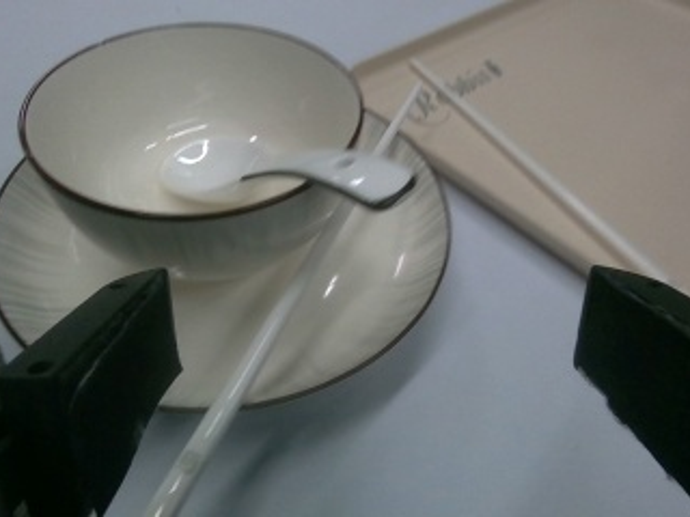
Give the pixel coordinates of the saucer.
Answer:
[54, 272]
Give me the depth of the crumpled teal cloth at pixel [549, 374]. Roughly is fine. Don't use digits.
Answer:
No crumpled teal cloth in this image
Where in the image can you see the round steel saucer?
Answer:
Not in the image
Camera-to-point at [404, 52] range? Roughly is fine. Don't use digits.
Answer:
Thirty-three centimetres
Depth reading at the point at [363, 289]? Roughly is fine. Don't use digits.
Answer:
Twenty centimetres
